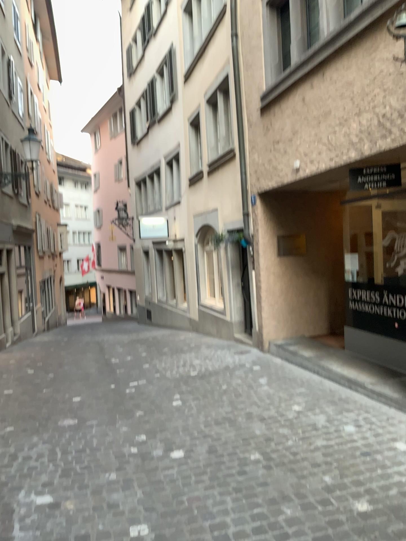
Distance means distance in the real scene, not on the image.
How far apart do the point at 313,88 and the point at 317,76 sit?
13 cm

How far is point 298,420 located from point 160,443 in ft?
4.09

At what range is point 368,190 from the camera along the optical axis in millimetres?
4879

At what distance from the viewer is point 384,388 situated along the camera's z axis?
4715mm

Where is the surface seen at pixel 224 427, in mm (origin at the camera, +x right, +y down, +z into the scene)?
(184, 1436, 4133)

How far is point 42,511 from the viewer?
285 centimetres

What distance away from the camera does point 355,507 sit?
8.84 ft

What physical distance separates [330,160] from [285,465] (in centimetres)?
314

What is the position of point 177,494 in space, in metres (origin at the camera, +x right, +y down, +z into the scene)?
(-0.17, 1.50, 3.02)

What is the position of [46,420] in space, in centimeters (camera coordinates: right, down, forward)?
(-157, 152, 454)

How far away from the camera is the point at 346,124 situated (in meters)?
4.59

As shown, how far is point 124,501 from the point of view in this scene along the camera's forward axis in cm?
296

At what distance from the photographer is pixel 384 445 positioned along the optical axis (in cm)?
348

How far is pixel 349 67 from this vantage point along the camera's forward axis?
450 cm

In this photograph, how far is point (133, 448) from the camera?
12.5ft
